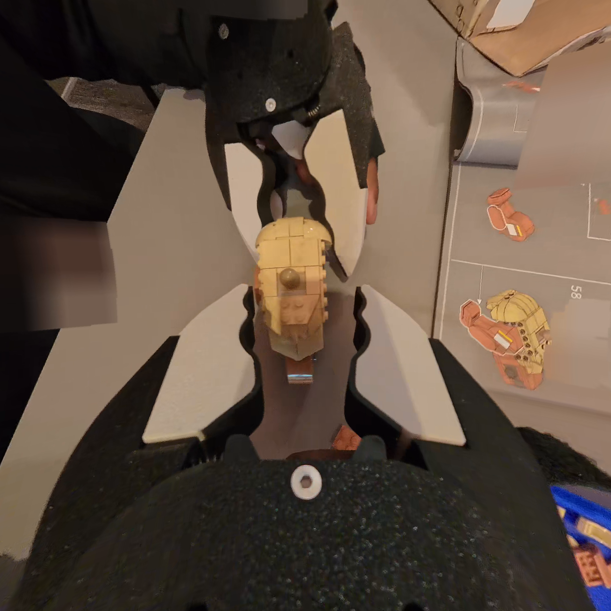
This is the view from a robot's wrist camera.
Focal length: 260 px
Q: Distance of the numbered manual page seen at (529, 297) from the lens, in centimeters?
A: That's 19.4 centimeters.
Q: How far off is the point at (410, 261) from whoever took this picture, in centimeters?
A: Somewhere near 21.3 centimeters.
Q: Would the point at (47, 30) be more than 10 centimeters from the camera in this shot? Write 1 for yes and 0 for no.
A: 1
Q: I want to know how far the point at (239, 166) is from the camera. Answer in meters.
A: About 0.165 meters from the camera.
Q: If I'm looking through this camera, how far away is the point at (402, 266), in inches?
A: Its depth is about 8.4 inches.
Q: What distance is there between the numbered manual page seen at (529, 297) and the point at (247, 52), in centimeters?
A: Close to 24.5 centimeters.
